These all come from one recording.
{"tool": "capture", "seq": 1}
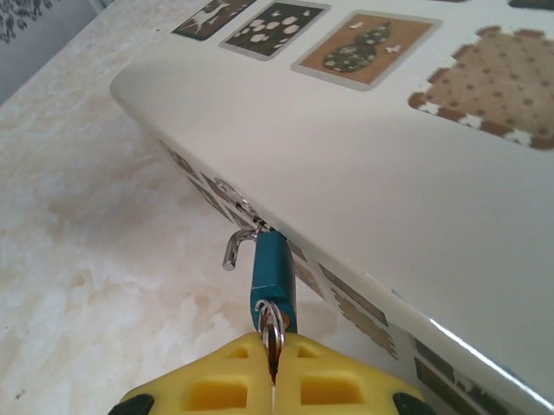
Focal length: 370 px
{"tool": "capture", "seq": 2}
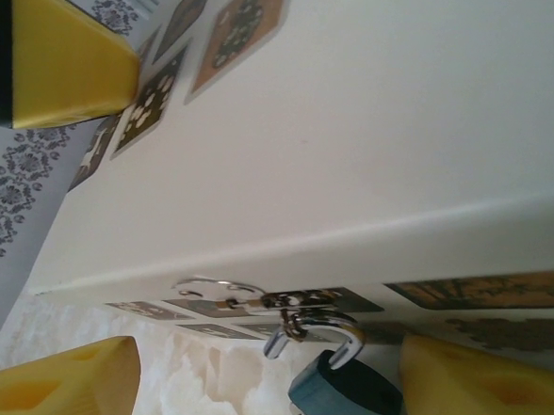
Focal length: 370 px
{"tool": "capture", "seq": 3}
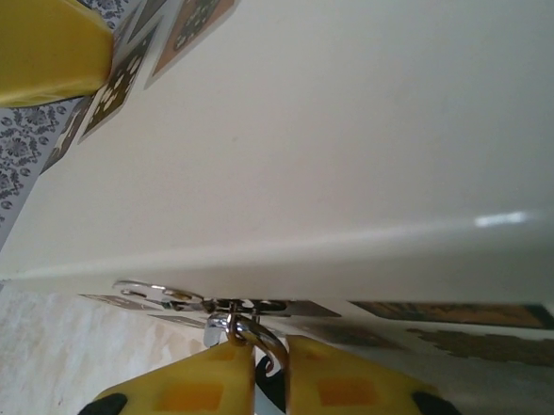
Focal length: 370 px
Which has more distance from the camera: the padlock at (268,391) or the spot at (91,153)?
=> Farther: the spot at (91,153)
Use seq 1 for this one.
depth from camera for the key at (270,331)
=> I'd say 3.4 in.
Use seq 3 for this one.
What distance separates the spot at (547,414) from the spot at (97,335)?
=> That's roughly 9.7 in.
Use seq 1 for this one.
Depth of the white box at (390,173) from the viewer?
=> Close to 3.6 in.
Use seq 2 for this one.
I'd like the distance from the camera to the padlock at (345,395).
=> The padlock at (345,395) sits about 3.7 in away.
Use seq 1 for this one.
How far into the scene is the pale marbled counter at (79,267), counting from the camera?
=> Looks like 9.4 in.
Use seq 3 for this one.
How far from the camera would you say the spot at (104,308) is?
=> 10.0 in.
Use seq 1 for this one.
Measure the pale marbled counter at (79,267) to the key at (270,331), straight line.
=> About 7.8 in.
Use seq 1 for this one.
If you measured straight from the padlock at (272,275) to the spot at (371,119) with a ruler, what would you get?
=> They're about 2.0 in apart.
